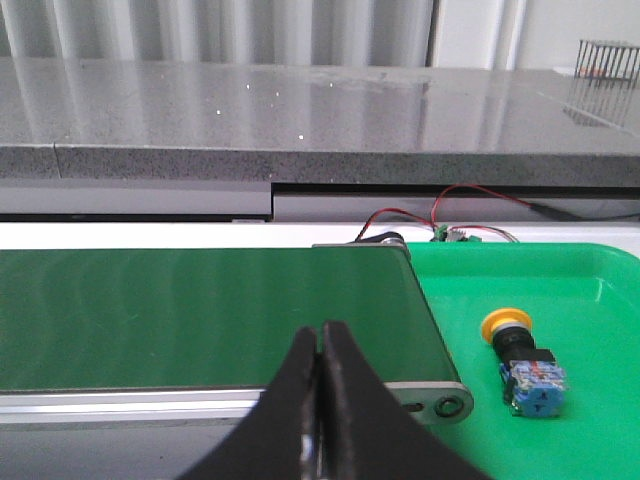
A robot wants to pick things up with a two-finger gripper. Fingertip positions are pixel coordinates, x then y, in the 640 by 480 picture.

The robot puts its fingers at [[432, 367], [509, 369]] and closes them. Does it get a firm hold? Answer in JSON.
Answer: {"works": false, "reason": "finger_hits_object"}

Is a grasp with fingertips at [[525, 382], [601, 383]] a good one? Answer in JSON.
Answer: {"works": false, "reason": "finger_hits_object"}

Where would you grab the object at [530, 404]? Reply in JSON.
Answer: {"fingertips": [[480, 385], [574, 390]]}

